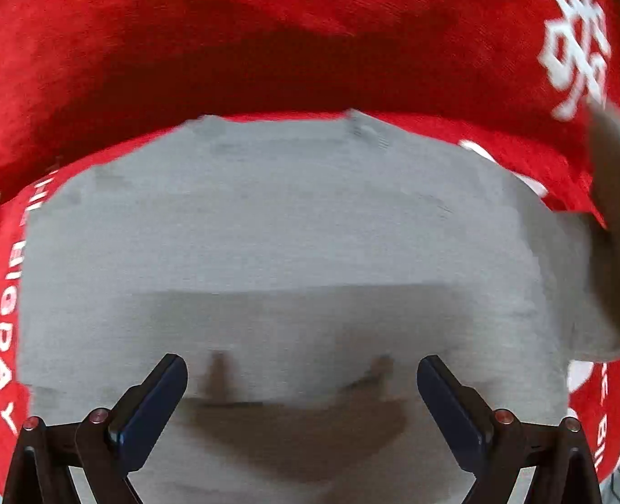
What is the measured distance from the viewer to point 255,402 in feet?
0.419

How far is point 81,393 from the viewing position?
4.63 inches

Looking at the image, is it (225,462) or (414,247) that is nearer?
(225,462)

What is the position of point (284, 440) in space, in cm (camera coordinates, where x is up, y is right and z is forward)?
(-9.7, -1.3, 12.1)

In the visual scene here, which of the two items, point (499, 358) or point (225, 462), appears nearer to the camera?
point (225, 462)

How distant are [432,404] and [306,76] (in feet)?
0.764

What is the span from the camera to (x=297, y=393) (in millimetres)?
131

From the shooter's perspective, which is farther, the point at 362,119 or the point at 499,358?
the point at 362,119

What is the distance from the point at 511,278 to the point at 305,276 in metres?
0.144

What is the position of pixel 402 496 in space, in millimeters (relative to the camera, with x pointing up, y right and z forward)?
(-139, 55, 108)

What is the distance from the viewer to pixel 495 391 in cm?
13.4

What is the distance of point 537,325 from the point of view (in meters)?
0.148

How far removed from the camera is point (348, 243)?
0.160 m

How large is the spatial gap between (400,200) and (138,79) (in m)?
0.223

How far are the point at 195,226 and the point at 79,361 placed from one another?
122 millimetres

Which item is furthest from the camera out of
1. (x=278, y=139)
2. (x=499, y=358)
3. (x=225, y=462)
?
(x=278, y=139)

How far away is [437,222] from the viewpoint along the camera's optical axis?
0.169 meters

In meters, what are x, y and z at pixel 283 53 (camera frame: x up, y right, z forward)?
(0.149, -0.018, 0.170)

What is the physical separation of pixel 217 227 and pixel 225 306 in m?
0.049

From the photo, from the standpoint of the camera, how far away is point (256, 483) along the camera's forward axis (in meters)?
0.110

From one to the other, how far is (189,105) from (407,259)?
8.63 inches

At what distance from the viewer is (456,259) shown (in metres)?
0.160

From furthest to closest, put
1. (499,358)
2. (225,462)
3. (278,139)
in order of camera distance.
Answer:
1. (278,139)
2. (499,358)
3. (225,462)
